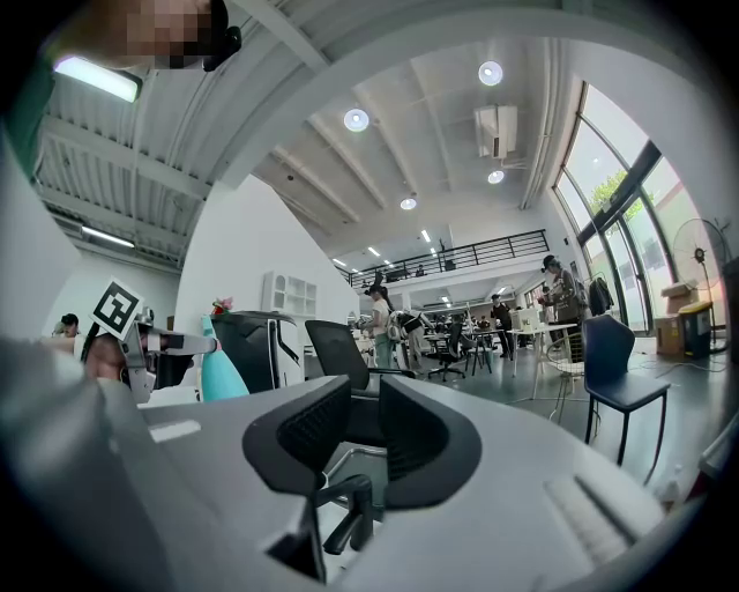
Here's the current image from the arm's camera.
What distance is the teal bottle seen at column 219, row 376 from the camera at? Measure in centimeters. About 19.5 cm.
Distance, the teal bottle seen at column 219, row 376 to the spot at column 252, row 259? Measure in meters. About 2.494 m.
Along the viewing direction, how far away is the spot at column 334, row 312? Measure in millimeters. About 3687 mm.
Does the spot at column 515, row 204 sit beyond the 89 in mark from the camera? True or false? True.
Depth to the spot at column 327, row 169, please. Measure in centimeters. About 471.9 cm.
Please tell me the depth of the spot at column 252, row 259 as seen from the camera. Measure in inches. About 85.8 in.
